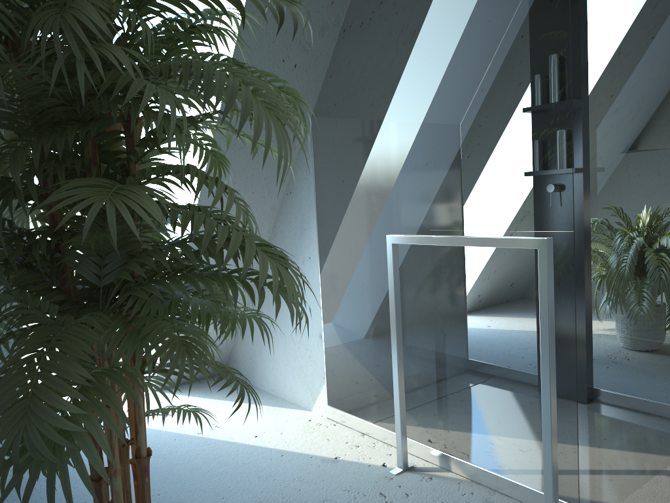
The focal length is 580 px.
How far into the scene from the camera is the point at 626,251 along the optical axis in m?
2.52

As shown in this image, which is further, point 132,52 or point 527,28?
point 527,28

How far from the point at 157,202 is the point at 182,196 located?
1591 mm

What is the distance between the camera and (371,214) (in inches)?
90.4

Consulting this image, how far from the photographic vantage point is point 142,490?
4.05 ft

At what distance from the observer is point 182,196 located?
2.63 meters

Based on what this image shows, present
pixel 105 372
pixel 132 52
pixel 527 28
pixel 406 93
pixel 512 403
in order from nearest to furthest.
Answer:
1. pixel 132 52
2. pixel 105 372
3. pixel 527 28
4. pixel 512 403
5. pixel 406 93

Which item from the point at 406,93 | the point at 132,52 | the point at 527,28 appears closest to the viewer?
the point at 132,52

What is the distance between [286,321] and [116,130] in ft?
6.01

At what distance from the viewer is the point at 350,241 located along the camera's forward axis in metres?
2.41

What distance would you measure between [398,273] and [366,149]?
21.1 inches

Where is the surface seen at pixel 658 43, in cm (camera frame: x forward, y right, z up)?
(234, 130, 84)

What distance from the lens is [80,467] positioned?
0.77 meters

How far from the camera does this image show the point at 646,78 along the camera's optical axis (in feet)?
7.83

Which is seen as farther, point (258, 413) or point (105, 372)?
point (258, 413)

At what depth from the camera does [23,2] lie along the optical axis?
3.97 feet

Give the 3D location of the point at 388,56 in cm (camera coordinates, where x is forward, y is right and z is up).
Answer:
(213, 20, 72)

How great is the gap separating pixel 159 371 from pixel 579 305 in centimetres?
208

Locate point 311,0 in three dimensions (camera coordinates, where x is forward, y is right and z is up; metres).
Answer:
(2.19, -0.09, 0.95)

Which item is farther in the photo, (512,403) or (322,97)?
(322,97)

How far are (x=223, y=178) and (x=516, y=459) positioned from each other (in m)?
1.59

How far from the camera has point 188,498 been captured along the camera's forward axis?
78.8 inches

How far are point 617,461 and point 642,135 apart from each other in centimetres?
131
